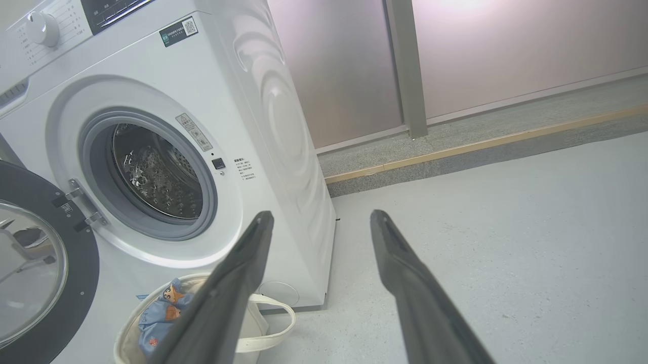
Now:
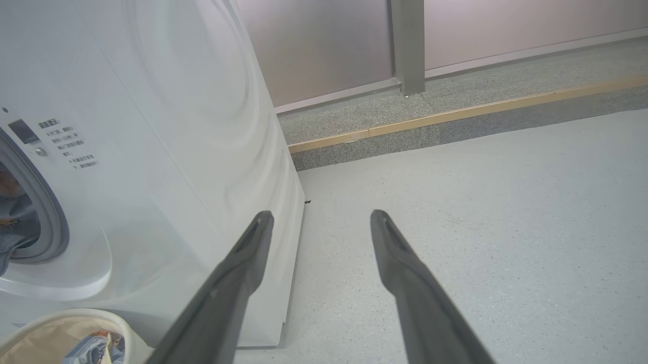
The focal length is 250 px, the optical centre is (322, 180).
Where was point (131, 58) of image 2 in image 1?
[265, 131]
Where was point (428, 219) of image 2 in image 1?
[429, 227]
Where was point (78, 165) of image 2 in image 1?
[245, 178]
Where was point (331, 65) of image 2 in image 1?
[353, 117]
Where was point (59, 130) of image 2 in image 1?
[243, 162]
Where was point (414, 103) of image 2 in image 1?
[419, 144]
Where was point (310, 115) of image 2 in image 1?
[338, 155]
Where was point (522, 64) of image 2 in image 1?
[507, 110]
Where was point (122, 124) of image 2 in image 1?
[265, 159]
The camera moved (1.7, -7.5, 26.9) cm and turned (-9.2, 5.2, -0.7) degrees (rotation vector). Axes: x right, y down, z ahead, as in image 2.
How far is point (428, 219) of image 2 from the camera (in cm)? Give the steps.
Match in image 1: (429, 227)
Lens distortion: small
Corrected for the turn = (429, 227) rotated by (9.2, -5.2, 0.7) degrees = (401, 187)
Parallax in y = 187 - 219 = -32 px
Pixels from centre = 187 - 180 = 7 px
Depth = (focal length * move down - pixels from centre * move ahead) / parallax = (250 * (-7.5) - 7 * 26.9) / (-32) = (-1875 - 188.3) / (-32) = -2063.3 / (-32) = 64.5 cm
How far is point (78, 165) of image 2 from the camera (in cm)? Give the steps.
Match in image 1: (245, 178)
Lens distortion: too large to triangulate
Depth: about 21.8 cm
